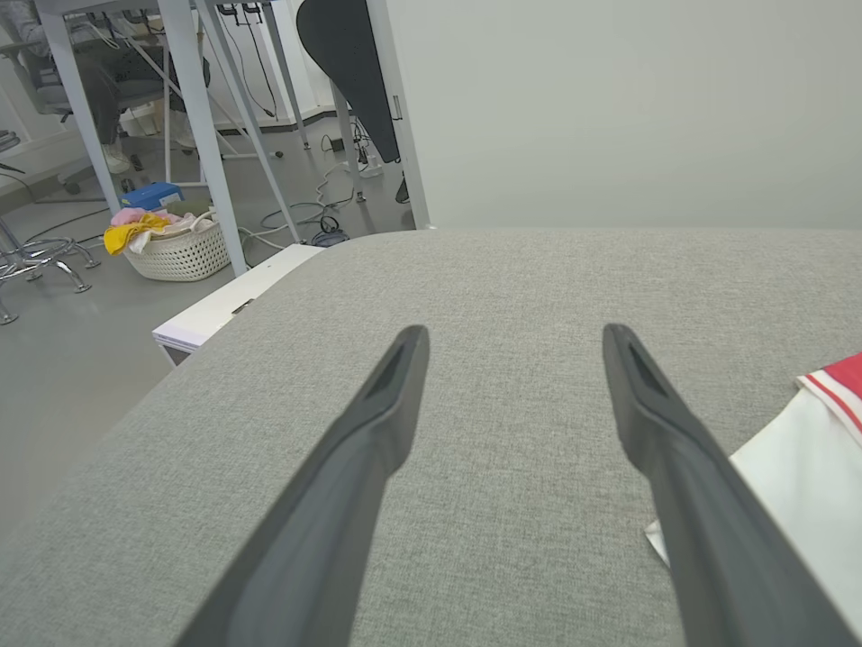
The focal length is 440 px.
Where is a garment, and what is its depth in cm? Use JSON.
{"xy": [335, 28], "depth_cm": 115.5}
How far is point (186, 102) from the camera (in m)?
0.896
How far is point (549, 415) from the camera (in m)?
0.240
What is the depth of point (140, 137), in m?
2.363
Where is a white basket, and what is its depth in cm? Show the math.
Pixel: (183, 258)
Endpoints: (170, 237), (184, 280)
Apparent size = √((184 - 170)² + (280 - 237)²) = 45 px
Actual size ≈ 12.7 cm
Distance = focal length · actual size / apparent size = 440 · 12.7 / 45 = 124.2 cm
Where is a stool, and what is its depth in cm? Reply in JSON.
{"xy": [18, 259], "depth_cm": 126.8}
